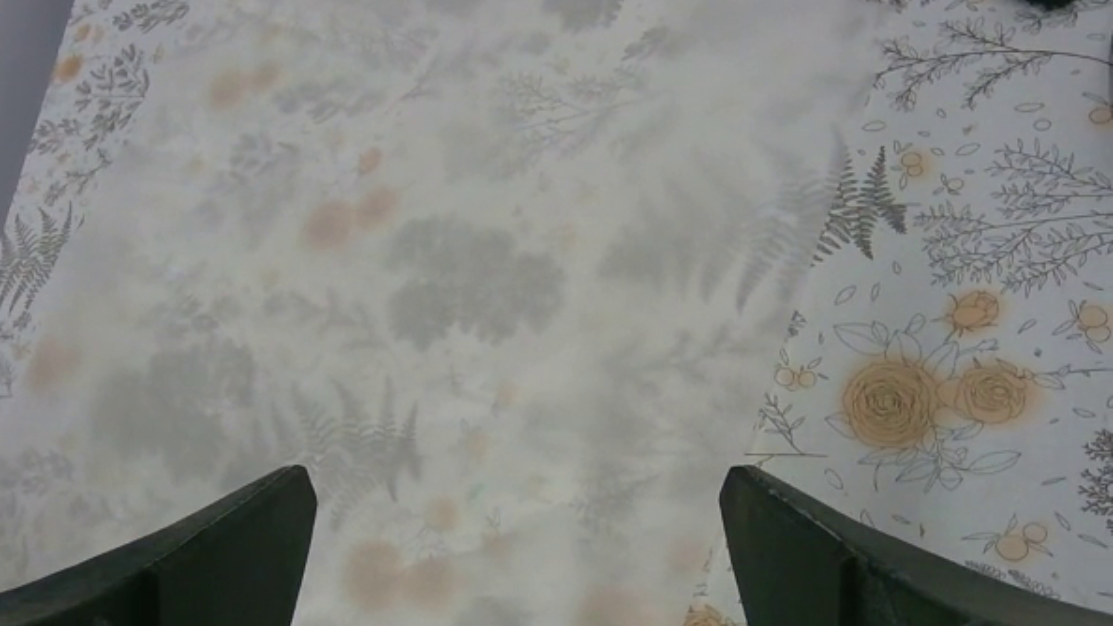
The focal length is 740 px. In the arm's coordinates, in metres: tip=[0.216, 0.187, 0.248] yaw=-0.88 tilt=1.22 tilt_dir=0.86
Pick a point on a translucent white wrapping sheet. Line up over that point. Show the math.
Translucent white wrapping sheet: pixel (452, 250)
Spot straight below the gripper: (729, 568)
Offset right in the image ≈ -0.148 m
Offset up in the image ≈ 0.200 m
Image right, in the arm's axes = (cos(yaw), sin(yaw)) = (cos(-0.88), sin(-0.88)) = (0.637, -0.771)
Image up, in the arm's axes = (-sin(yaw), cos(yaw)) = (0.771, 0.637)
Move = offset right · image right + offset up · image up = -0.148 · (0.637, -0.771) + 0.200 · (0.771, 0.637) = (0.060, 0.242) m
Goal = tip + move = (0.216, 0.187) + (0.060, 0.242) = (0.276, 0.429) m
Distance to move = √(0.060² + 0.242²) = 0.249 m
Lined up already (within 0.02 m)? 0.249 ≥ 0.02, so no
